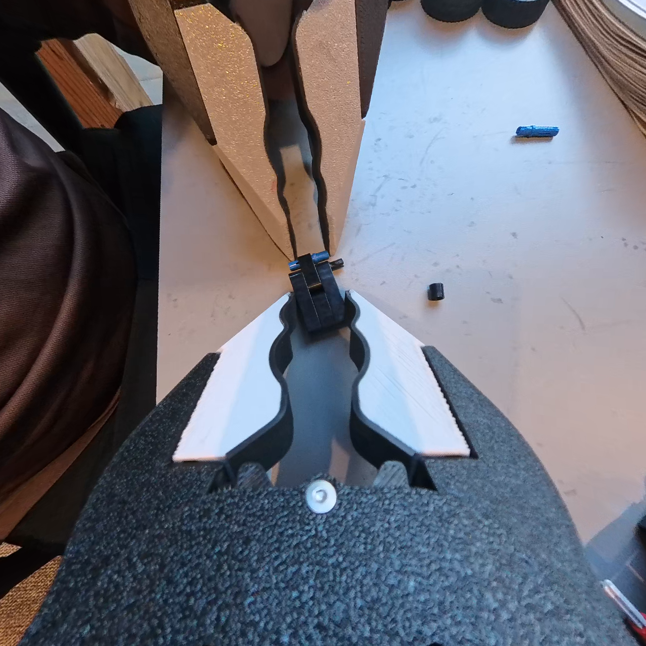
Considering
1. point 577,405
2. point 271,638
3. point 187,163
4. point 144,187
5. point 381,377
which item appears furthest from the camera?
point 144,187

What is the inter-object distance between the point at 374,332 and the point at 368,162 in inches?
5.09

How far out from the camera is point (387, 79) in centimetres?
19.0

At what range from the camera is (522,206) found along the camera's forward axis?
0.163 m

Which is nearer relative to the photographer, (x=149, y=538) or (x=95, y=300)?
(x=149, y=538)

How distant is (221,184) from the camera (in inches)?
6.93

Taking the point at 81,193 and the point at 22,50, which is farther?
the point at 22,50

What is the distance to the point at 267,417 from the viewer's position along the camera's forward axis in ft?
0.233

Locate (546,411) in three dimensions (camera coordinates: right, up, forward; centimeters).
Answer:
(11.2, -4.4, 13.6)

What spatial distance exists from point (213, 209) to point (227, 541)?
0.574ft

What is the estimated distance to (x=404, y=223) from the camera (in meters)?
0.164

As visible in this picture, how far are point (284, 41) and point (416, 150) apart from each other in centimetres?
9.4

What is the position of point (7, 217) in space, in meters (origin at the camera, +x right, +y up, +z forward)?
(-0.192, 0.064, 0.165)

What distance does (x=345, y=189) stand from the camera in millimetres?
135

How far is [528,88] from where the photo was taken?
0.598 ft

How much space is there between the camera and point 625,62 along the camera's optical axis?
6.65 inches

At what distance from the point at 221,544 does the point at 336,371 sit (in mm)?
104
